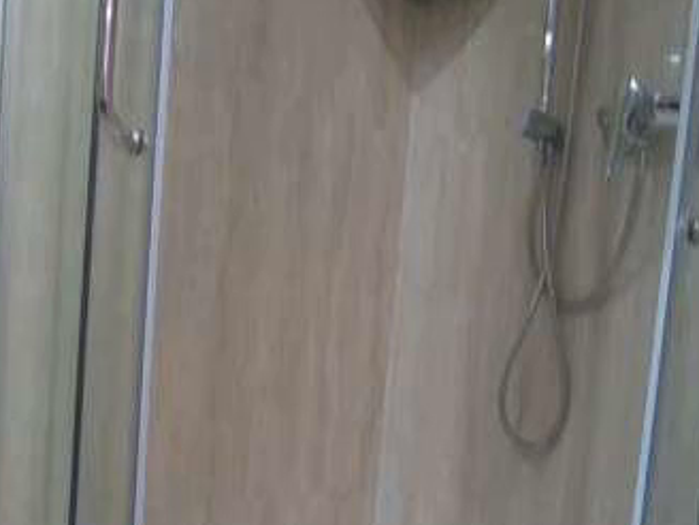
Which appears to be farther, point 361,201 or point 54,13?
point 361,201

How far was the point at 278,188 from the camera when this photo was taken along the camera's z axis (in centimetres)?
131.6

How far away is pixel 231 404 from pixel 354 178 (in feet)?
1.397

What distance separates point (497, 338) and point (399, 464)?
1.015 feet

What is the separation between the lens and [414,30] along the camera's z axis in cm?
150.0

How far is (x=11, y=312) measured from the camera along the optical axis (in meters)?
0.958

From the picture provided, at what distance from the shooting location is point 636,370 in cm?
107.3

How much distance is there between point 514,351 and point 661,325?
63.1 centimetres

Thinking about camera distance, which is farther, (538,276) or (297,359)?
(297,359)

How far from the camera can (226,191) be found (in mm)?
1249

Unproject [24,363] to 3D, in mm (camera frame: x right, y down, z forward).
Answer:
(-439, 103, 938)

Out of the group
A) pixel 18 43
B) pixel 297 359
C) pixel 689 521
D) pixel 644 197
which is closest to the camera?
pixel 689 521

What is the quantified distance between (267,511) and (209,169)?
1.661 ft

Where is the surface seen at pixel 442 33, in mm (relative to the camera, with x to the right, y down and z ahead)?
(189, -343, 1441)

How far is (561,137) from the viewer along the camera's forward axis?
1.218 metres

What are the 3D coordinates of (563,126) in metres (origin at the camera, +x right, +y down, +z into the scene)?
(0.371, -0.173, 1.217)

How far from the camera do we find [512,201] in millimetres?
1279

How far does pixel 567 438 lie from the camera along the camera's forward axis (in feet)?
3.784

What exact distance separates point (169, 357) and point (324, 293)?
356 millimetres

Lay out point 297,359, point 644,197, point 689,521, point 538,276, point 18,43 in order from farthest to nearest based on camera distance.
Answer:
point 297,359 > point 538,276 > point 644,197 > point 18,43 > point 689,521

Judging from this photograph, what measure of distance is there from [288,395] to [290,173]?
1.056 ft

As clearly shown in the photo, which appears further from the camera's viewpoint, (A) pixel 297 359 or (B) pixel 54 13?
(A) pixel 297 359

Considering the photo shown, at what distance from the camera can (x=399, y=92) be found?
1.492 metres
